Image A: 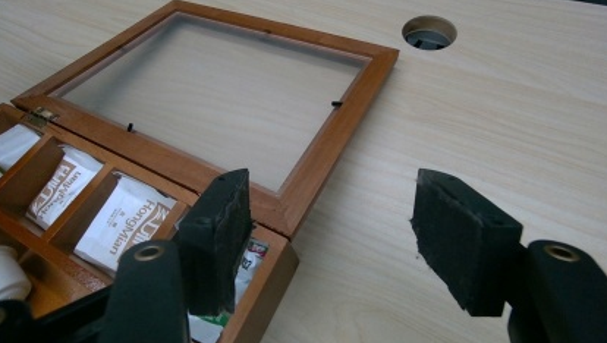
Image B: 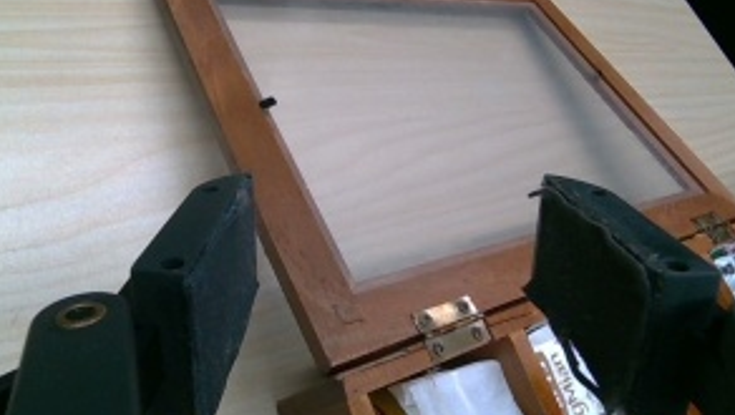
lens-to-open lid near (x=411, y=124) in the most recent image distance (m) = 0.274
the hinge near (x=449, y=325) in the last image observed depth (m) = 0.169
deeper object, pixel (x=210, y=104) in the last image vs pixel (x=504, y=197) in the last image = pixel (x=504, y=197) in the last image
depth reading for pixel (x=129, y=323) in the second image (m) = 0.065
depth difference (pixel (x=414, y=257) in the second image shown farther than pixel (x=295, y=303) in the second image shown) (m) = 0.080
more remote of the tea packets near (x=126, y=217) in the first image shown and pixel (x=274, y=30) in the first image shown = pixel (x=274, y=30) in the first image shown
